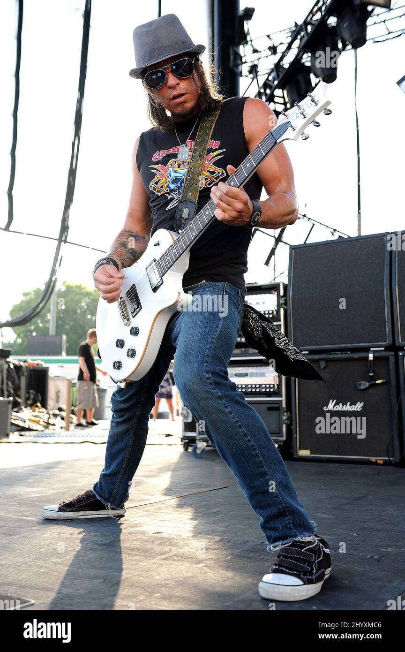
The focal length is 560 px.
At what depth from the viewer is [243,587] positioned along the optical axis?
4.53 ft

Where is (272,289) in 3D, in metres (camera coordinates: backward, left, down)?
(-4.71, -0.58, -0.30)

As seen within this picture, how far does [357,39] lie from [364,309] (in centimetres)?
433

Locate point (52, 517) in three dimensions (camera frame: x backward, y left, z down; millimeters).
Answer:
(-2170, 576, 734)

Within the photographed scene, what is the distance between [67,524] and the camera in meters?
2.10

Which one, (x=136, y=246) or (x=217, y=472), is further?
(x=217, y=472)

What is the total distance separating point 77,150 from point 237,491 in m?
5.09

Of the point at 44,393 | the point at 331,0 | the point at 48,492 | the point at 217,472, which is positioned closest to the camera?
the point at 48,492

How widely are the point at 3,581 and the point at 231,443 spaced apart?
0.67 m

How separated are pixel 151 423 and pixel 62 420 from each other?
1903mm

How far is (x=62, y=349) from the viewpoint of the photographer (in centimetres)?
2814

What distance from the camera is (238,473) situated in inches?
57.8

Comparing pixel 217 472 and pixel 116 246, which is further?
pixel 217 472

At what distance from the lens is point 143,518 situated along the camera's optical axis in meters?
2.20

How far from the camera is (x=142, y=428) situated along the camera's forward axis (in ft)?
6.81

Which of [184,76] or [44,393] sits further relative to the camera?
[44,393]

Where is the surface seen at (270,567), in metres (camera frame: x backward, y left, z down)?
(-1.52, -0.18, 0.65)

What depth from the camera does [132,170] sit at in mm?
2160

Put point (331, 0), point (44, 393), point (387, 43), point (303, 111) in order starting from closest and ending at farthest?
point (303, 111), point (331, 0), point (387, 43), point (44, 393)

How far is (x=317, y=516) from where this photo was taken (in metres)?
2.24

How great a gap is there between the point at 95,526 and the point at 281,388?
272cm

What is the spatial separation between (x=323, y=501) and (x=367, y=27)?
6.65 m

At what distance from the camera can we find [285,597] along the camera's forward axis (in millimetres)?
1293
